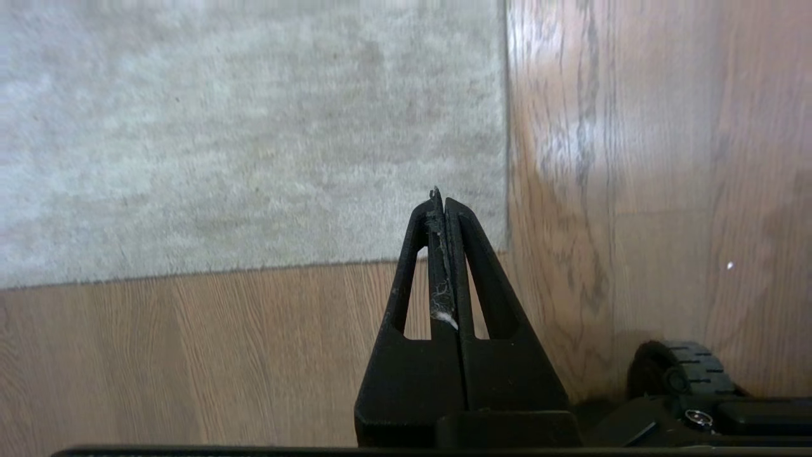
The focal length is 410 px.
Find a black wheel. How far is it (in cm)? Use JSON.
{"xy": [675, 369], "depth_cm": 49.1}
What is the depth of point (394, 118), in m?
0.541
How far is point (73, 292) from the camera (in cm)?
60.7
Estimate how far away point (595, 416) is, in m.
0.607
